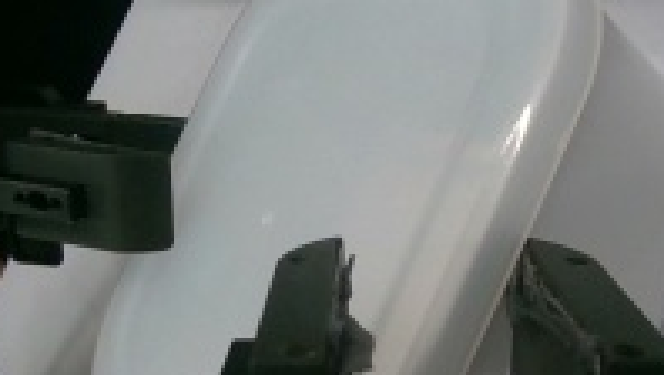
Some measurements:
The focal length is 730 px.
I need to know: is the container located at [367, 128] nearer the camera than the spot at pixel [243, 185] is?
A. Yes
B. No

A

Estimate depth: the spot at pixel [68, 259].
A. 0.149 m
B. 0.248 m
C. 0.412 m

C

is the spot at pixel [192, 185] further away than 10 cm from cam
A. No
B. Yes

B

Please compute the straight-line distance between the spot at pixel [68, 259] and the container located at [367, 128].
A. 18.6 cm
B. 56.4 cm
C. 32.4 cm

C

